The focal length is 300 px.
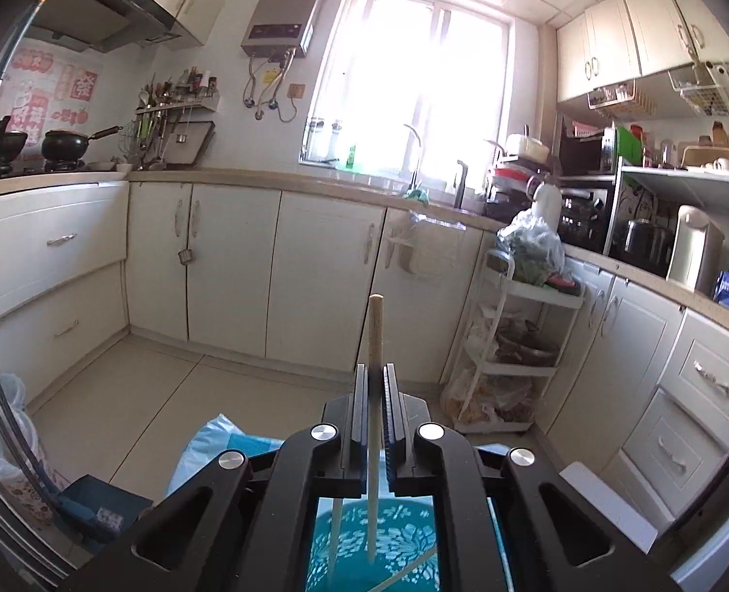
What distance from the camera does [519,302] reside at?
3.461ft

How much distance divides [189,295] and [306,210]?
0.60 meters

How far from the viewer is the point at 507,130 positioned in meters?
1.38

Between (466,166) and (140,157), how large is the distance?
180.8 cm

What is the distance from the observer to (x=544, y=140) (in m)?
1.33

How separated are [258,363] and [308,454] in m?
1.24

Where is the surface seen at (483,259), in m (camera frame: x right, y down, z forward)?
(0.437, -0.136, 1.026)

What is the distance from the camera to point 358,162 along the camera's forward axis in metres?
1.50

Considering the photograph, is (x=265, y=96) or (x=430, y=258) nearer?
(x=430, y=258)

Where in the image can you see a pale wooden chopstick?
(375,323)

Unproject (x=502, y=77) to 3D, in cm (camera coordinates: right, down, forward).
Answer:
(86.4, -139.0, 135.4)

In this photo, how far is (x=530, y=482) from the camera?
0.05 m

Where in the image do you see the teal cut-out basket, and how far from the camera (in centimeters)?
(406,530), 15.8 centimeters

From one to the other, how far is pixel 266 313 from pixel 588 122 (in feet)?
6.63

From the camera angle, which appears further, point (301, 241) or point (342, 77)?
point (342, 77)

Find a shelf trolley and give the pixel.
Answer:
[512, 352]

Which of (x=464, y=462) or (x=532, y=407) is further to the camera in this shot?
(x=532, y=407)

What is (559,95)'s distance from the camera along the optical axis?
46.91 inches

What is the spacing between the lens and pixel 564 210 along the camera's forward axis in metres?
1.23

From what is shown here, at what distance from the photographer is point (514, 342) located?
3.093ft
